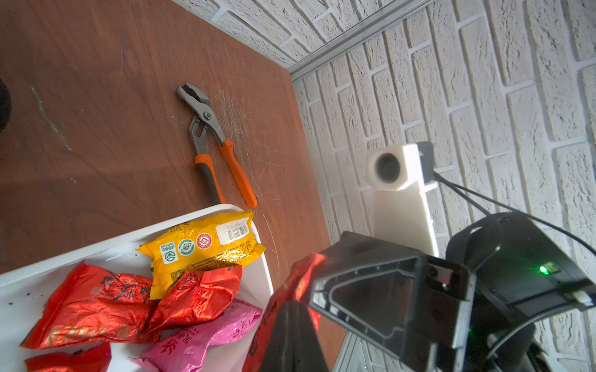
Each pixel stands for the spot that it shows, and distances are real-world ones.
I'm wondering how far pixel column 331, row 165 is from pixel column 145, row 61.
~47.1 centimeters
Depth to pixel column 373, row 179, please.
~18.1 centimeters
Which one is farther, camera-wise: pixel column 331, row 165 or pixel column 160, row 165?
pixel column 331, row 165
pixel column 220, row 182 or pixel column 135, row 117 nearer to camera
pixel column 135, row 117
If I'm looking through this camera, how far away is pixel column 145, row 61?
~26.1 centimeters
